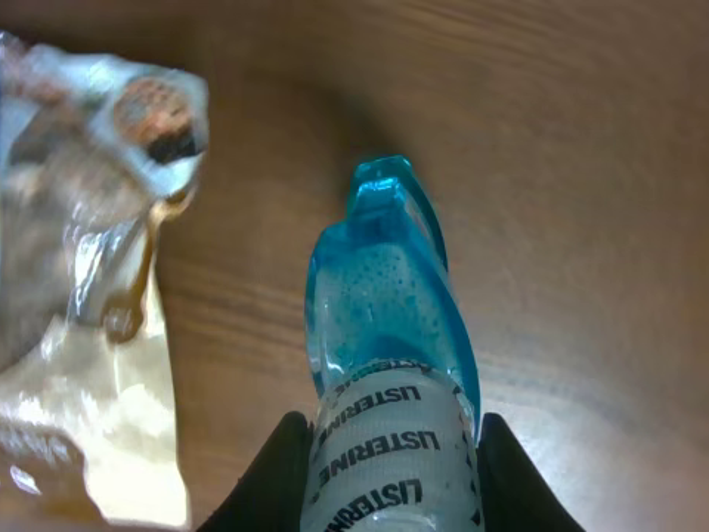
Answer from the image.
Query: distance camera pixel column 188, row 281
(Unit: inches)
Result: 9.8 in.
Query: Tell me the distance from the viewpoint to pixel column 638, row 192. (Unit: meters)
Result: 0.239 m.
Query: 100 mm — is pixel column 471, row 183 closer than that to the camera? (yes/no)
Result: No.
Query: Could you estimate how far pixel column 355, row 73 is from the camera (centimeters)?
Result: 23.2 cm.
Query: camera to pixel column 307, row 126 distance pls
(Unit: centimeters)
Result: 23.6 cm.
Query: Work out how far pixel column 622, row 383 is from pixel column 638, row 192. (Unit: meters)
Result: 0.105 m.
